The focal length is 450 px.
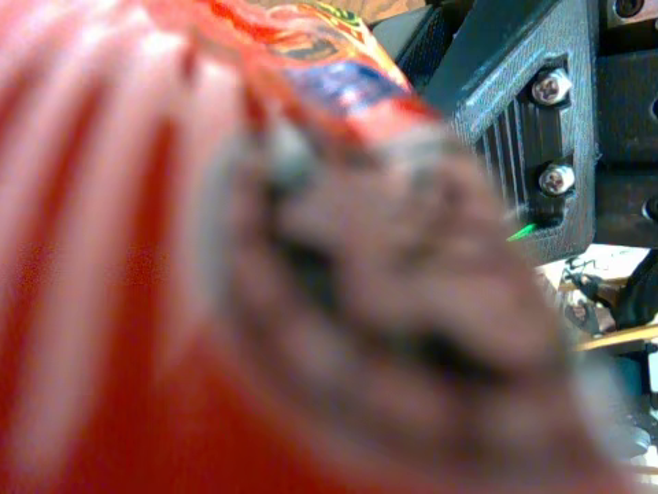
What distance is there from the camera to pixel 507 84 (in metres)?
0.08

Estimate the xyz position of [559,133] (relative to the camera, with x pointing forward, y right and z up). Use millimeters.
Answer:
(91, 49, 24)

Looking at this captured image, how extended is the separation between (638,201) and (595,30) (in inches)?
1.58

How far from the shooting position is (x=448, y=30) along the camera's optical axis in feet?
0.35

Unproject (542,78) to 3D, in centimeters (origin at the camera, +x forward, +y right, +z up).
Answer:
(8.6, 4.2, 3.3)

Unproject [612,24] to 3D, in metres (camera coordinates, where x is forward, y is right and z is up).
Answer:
(0.093, 0.061, 0.048)

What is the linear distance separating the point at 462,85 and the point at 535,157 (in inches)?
1.03

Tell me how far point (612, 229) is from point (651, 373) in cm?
31.4

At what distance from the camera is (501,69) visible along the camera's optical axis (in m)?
0.08

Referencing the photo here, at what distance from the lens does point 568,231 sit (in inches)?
3.99

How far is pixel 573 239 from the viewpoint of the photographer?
0.10 m

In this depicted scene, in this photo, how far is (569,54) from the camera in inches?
3.43

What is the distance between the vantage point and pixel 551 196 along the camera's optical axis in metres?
0.10

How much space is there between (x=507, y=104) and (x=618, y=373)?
36.6 centimetres

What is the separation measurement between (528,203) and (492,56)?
35mm

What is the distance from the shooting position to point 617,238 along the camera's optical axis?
0.11 meters

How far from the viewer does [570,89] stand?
89 mm
